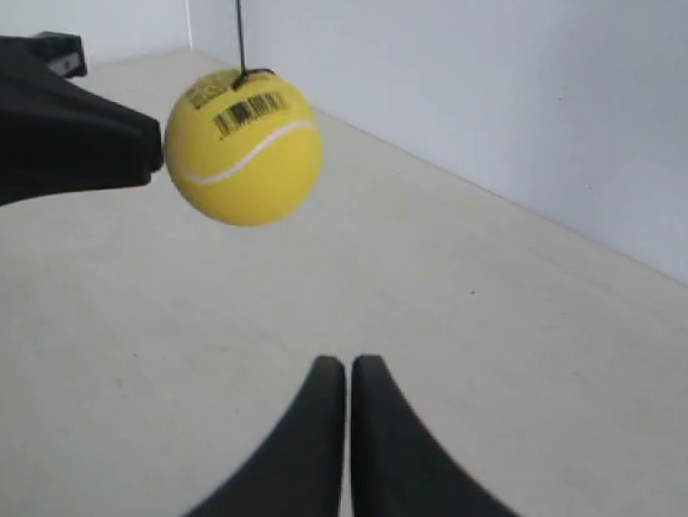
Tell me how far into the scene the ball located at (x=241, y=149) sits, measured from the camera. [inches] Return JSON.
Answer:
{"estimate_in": 6.1}
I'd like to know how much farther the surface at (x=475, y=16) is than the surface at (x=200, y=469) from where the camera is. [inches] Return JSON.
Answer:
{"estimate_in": 7.4}
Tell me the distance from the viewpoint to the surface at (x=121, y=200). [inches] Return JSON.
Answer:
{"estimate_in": 22.1}
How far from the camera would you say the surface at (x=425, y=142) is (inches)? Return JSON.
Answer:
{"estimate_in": 24.8}
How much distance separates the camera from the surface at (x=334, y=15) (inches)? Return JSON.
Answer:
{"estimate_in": 25.5}
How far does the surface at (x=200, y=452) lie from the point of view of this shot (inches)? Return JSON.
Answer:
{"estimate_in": 13.3}
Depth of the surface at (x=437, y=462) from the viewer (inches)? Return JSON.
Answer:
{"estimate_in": 3.1}
